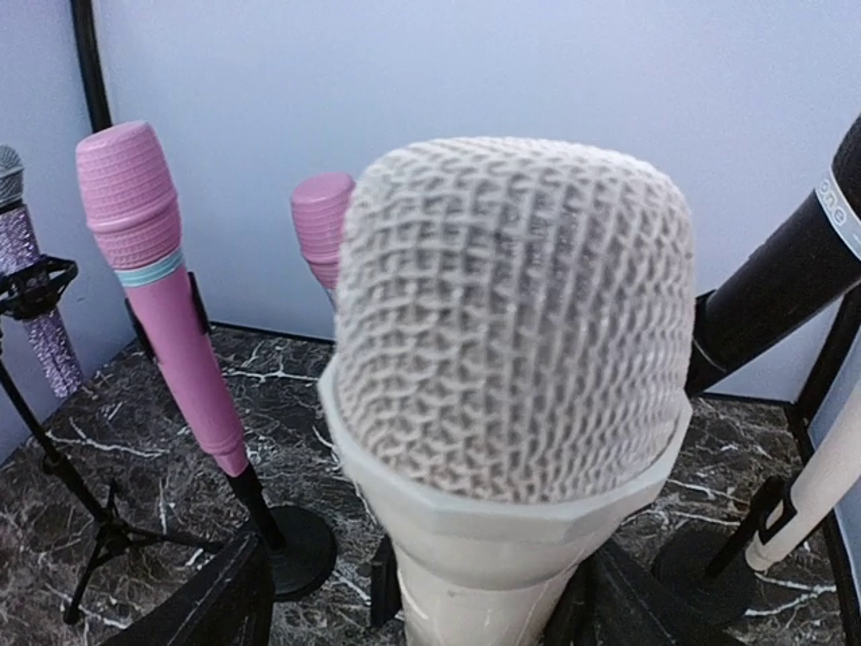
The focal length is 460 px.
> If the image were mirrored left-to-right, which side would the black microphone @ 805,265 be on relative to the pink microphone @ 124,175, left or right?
Left
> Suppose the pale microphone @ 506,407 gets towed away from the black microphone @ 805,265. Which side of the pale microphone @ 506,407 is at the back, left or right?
Right
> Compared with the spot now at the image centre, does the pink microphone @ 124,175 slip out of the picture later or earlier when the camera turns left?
Later
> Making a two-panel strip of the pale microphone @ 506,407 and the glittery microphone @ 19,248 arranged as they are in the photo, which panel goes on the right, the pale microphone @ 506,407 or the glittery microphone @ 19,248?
The pale microphone
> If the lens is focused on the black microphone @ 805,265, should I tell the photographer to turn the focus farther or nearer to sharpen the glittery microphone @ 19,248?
Farther
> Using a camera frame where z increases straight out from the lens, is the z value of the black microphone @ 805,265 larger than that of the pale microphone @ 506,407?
Yes
